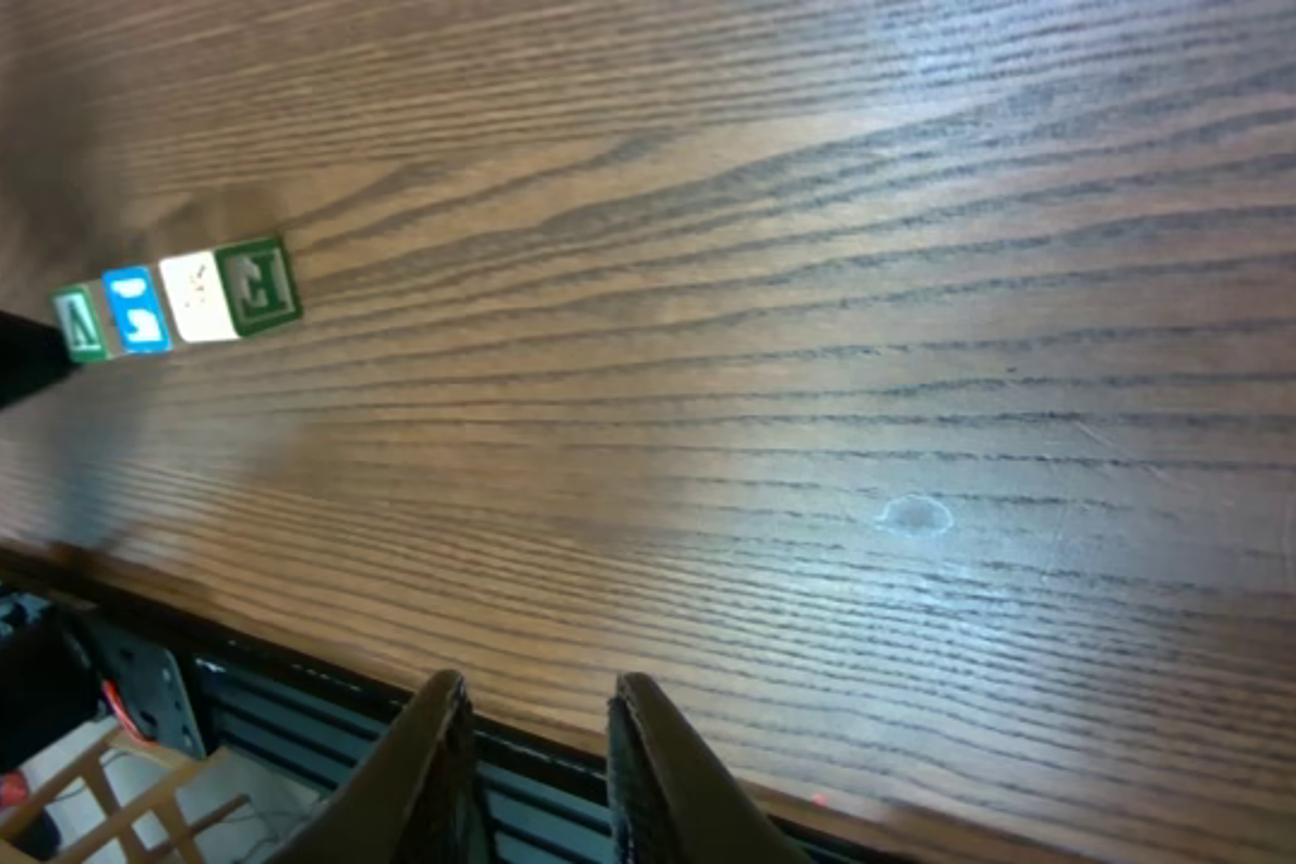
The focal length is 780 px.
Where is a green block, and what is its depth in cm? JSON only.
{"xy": [250, 262], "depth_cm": 26.0}
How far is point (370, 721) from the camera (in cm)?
31.0
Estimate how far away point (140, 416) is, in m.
0.36
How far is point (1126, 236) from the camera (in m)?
0.15
